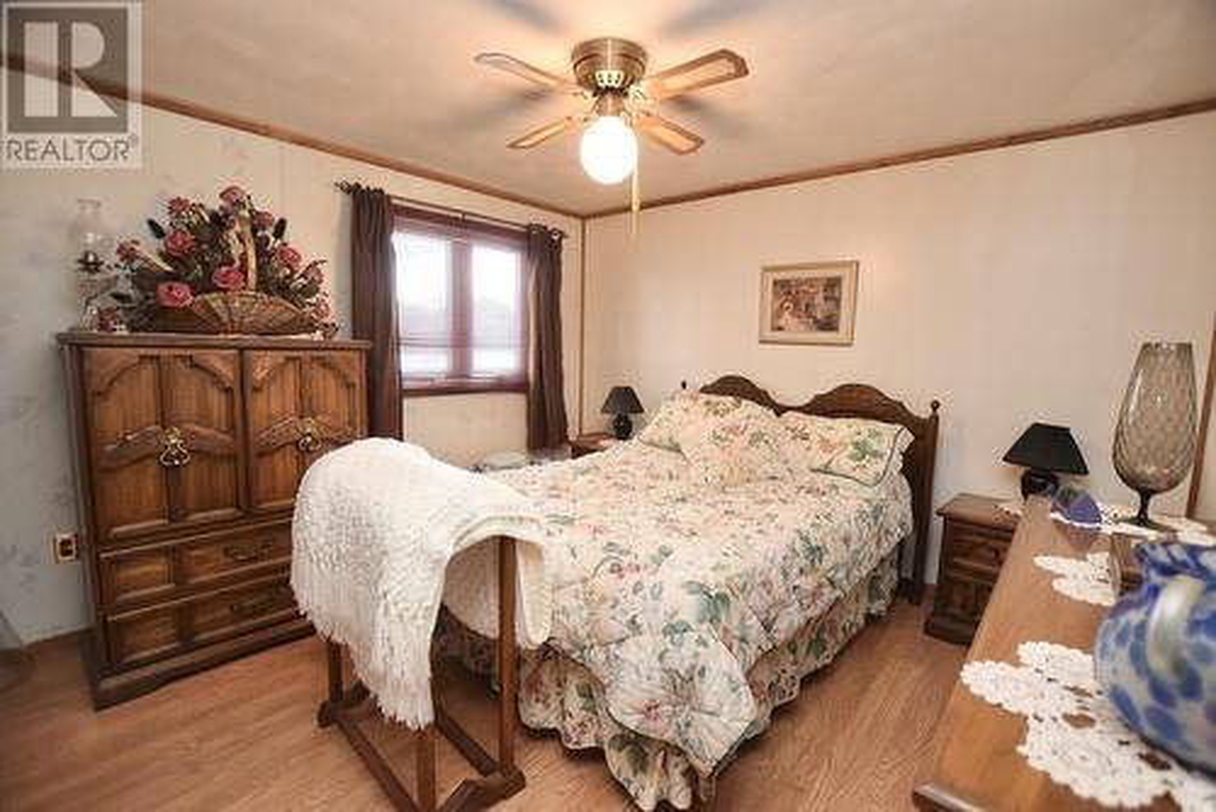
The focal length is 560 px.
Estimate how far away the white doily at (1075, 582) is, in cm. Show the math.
Edge pixels: (1033, 560), (1108, 560)
Real span ≈ 17.2 cm
Apparent span = 1108 − 1033 = 75 px
Depth = focal length × real span / apparent span = 560 × 17.2 / 75 = 128.4 cm
